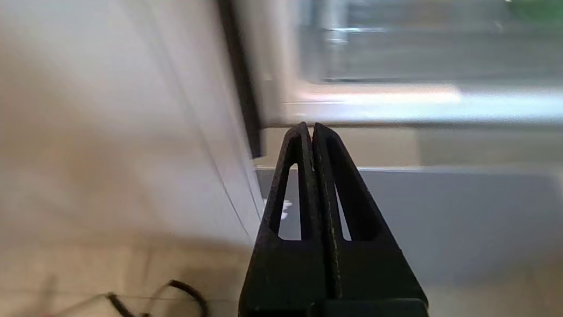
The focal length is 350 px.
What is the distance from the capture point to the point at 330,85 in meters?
0.48

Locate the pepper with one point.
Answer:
(549, 1)

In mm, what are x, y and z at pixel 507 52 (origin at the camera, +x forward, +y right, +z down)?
(454, 302, -143)

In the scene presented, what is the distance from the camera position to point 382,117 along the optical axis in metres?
0.48

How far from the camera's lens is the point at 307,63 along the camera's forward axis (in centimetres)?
44.8

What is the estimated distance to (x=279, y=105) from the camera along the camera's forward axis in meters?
0.49

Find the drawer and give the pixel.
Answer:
[447, 52]

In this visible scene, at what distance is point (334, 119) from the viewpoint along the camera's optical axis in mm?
501

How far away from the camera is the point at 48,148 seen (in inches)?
23.72

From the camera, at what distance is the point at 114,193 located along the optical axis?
75.8 cm

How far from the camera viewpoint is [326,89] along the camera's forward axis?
1.573 feet
